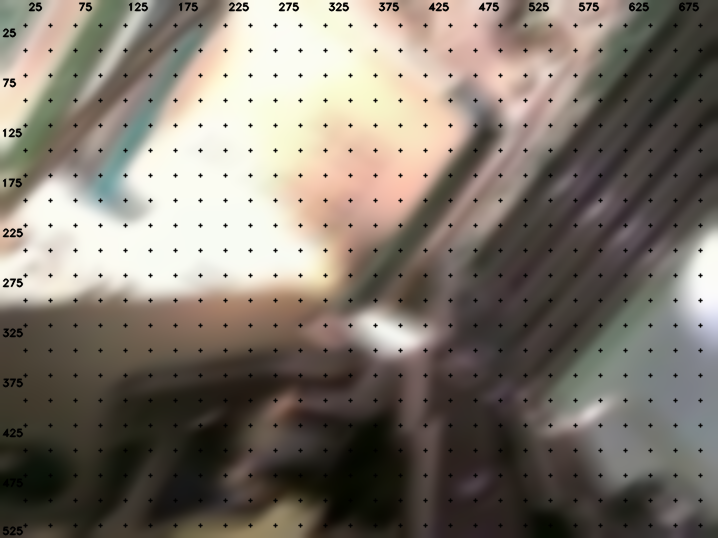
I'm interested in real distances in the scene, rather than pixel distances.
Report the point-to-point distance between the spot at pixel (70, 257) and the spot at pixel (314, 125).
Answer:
about 39 mm
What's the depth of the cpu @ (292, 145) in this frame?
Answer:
about 129 mm
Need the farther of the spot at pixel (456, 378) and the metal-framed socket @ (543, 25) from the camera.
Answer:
the metal-framed socket @ (543, 25)
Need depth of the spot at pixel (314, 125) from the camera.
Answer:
about 129 mm
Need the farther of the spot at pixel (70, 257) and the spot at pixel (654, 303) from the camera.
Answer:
the spot at pixel (654, 303)
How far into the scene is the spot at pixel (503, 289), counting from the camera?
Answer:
about 166 mm
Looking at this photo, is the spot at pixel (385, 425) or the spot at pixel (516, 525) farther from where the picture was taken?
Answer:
the spot at pixel (385, 425)
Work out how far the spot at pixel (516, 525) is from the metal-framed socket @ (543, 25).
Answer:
about 80 mm
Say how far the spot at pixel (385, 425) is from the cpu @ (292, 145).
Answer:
about 43 mm
